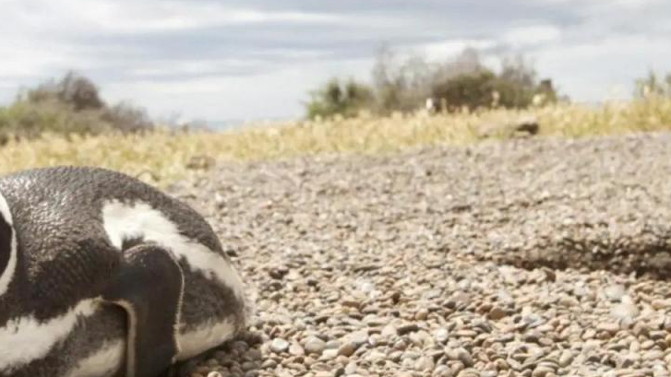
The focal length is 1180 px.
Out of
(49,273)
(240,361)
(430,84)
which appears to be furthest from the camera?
(430,84)

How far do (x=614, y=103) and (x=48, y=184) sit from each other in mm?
10713

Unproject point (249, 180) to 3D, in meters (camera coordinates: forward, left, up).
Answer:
(9.28, 0.68, 0.07)

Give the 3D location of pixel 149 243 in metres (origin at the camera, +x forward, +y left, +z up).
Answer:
(3.96, 0.63, -0.19)

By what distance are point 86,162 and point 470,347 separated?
664 cm

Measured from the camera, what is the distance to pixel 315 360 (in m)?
4.34

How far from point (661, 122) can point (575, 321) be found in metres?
8.27

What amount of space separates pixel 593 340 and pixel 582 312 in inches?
16.0

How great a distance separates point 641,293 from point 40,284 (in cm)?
308

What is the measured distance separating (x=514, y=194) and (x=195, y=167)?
3.27 meters

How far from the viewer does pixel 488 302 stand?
5156 mm

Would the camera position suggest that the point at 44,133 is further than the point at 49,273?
Yes

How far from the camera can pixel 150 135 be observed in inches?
540

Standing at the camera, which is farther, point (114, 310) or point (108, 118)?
point (108, 118)

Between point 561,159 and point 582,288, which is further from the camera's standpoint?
point 561,159

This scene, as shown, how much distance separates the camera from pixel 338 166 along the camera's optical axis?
9.97 m

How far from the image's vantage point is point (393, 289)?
544 cm

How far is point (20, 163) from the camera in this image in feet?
34.4

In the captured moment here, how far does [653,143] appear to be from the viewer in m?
10.5

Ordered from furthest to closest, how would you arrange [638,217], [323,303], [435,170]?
[435,170] > [638,217] > [323,303]

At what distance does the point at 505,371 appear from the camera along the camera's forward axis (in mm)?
4229

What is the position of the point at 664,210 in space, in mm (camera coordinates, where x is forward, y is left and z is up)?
(7134, -1945, -132)

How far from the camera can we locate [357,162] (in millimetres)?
10112
